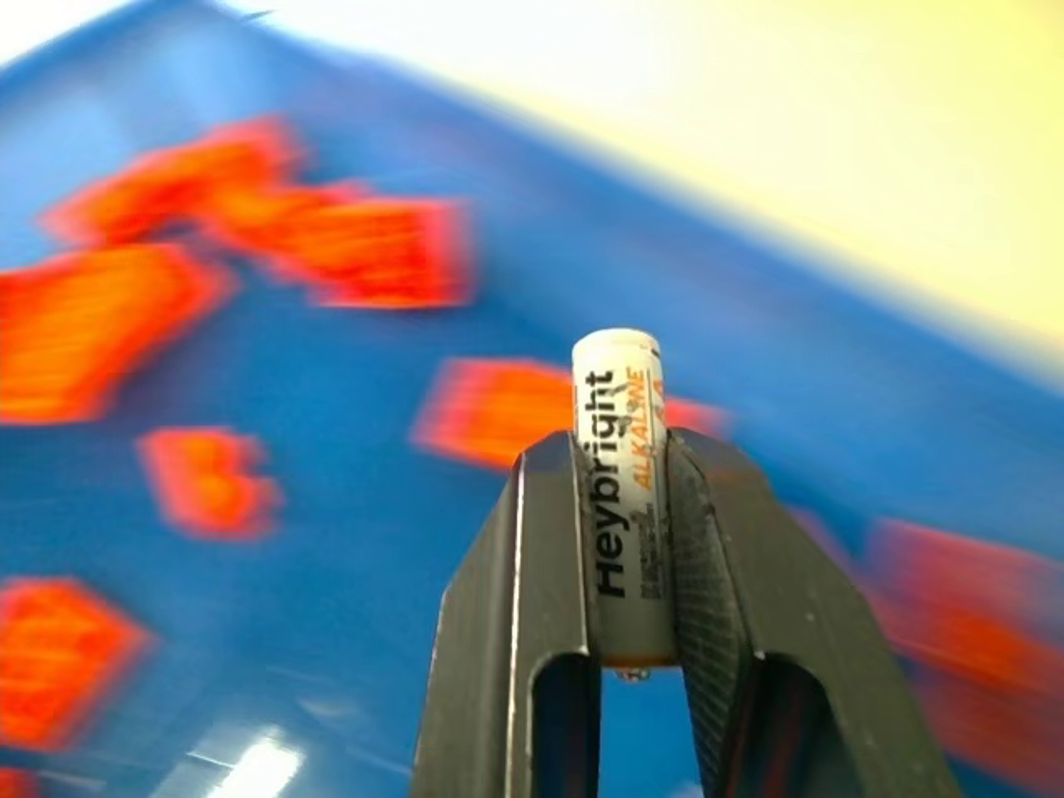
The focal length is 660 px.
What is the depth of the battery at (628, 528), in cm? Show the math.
Actual size ≈ 4.8 cm
Endpoints: (612, 329), (641, 670)
Size in pixels = √((641 − 612)² + (670 − 329)²) = 342 px
Depth = focal length × actual size ÷ size in pixels = 660 × 4.8 ÷ 342 = 9.3 cm
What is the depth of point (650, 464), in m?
0.088
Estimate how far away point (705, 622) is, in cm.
6.8
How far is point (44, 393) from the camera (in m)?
0.191
